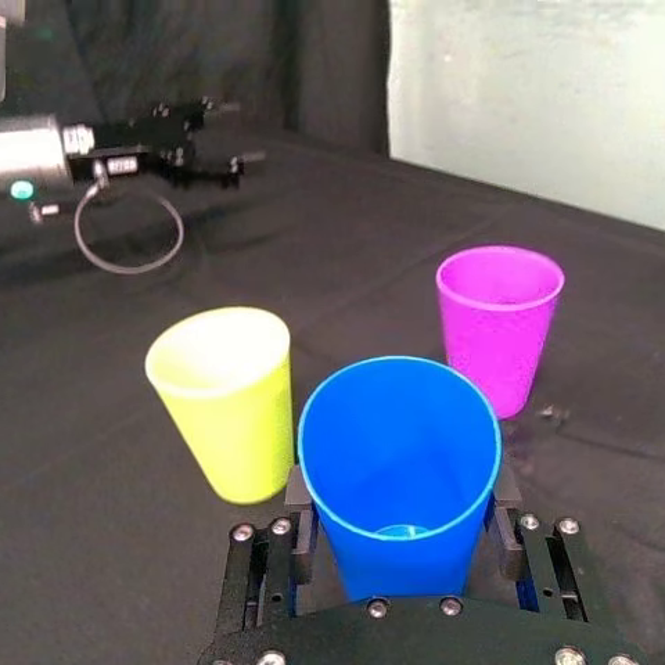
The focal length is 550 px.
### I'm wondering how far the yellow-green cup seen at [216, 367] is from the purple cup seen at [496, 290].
16cm

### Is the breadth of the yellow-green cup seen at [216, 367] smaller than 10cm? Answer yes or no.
yes

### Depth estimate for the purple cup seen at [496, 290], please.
32cm

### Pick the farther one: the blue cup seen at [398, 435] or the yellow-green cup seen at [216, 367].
the yellow-green cup

